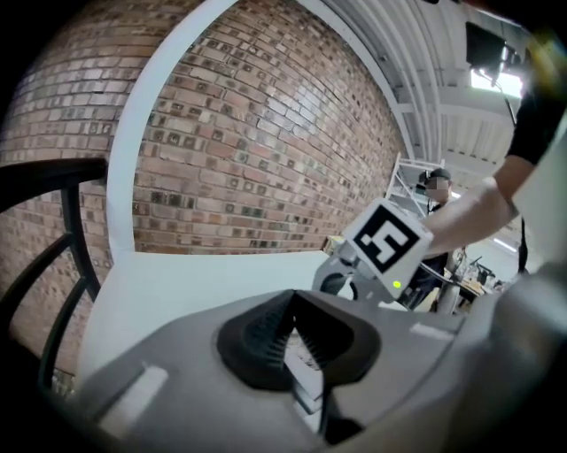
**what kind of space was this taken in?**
It's an indoor workspace with exposed brick and a white ceiling.

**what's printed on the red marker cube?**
The cube is white, with a black-and-white square marker.

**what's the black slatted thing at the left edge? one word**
Chair

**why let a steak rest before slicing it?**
Resting lets the juices settle so less runs out when you cut it.

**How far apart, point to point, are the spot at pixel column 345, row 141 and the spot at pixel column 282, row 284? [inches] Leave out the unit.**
39.8

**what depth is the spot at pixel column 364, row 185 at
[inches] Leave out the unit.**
45.6

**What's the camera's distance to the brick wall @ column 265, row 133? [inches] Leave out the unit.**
21.7

